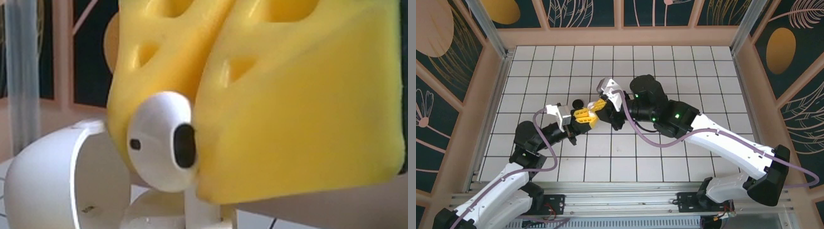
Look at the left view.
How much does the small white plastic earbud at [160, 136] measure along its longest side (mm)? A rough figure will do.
16mm
